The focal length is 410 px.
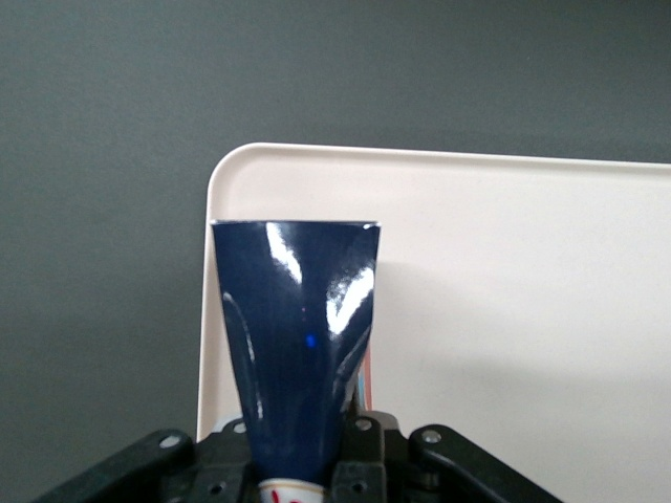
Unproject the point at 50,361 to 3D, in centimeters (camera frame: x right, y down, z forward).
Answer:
(-18.7, 6.8, 26.3)

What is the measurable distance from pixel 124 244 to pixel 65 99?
0.103 meters

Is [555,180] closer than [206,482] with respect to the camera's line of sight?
No

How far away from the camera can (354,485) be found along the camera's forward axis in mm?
84

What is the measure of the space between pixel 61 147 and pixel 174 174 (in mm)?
76

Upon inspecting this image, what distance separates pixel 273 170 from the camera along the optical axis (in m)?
0.265

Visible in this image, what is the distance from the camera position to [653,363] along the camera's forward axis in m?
0.268

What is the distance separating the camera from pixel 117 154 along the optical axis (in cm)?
26.5

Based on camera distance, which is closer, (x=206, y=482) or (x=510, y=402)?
(x=206, y=482)

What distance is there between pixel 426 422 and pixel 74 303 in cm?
24.2

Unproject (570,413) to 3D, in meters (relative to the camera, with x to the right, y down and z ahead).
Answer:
(0.153, 0.103, 0.266)

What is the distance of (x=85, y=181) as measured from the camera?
0.868ft

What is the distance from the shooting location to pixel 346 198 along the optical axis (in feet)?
0.872

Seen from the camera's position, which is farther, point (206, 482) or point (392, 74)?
point (392, 74)

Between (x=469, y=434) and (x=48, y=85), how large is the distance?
0.358 metres

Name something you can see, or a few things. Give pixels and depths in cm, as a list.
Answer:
- glossy navy box (296, 346): 9.3 cm
- pink tray (524, 313): 26.7 cm

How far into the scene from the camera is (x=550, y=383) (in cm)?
26.6

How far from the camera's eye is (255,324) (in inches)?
3.72
